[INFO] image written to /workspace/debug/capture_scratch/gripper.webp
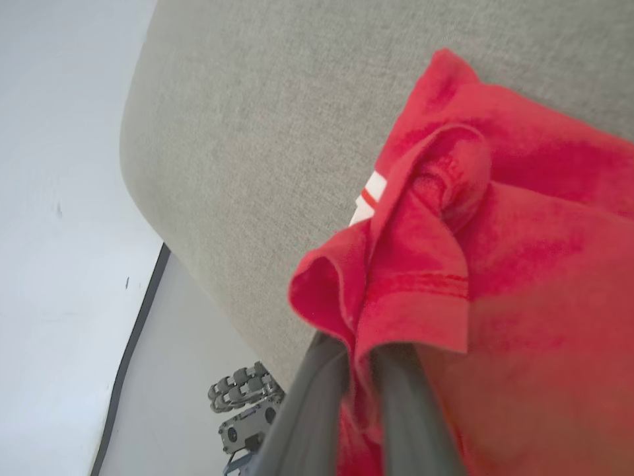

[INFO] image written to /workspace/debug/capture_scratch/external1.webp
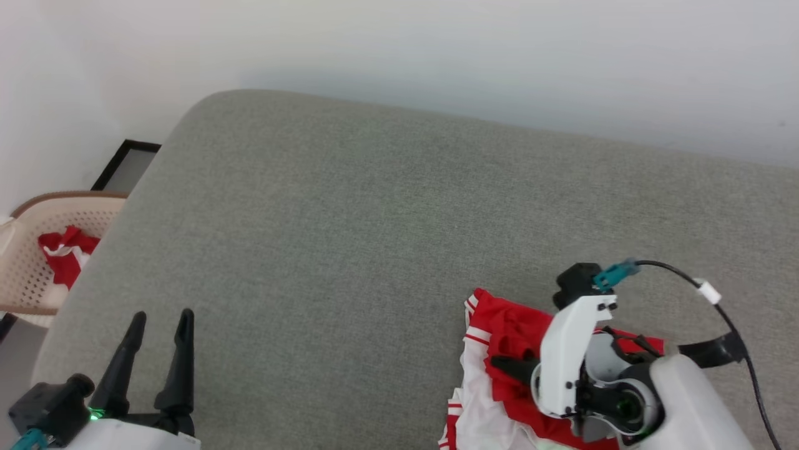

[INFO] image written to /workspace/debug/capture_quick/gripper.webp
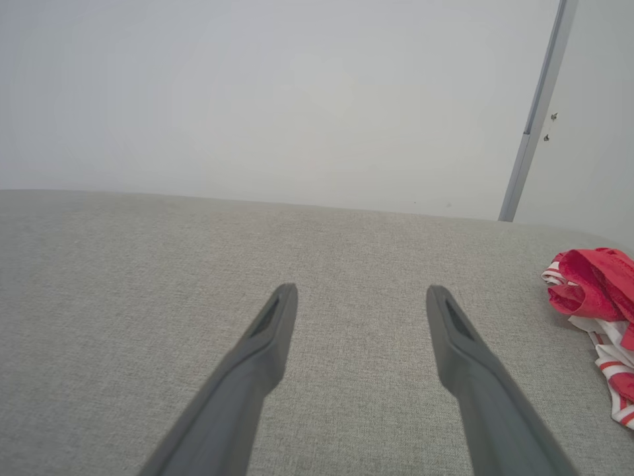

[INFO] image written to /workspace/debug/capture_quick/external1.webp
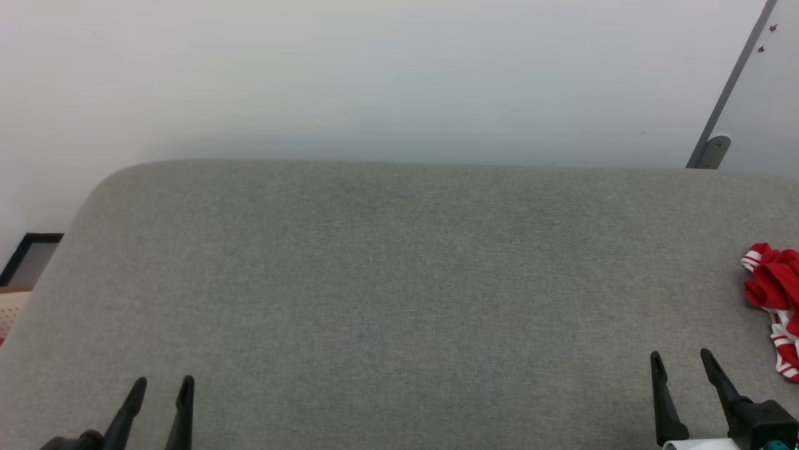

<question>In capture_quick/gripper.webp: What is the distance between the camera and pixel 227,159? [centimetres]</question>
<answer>63.5</answer>
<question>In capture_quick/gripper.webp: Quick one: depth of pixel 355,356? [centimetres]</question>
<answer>22.5</answer>
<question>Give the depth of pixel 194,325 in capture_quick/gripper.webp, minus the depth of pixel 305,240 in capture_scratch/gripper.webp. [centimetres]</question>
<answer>6.8</answer>
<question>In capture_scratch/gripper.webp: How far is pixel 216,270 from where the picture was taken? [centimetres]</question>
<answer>25.4</answer>
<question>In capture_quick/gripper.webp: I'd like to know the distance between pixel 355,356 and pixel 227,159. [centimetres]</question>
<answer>50.6</answer>
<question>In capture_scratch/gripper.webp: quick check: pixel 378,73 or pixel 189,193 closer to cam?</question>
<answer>pixel 378,73</answer>
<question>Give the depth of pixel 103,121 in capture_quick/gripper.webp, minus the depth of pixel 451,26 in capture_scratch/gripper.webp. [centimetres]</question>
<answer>50.4</answer>
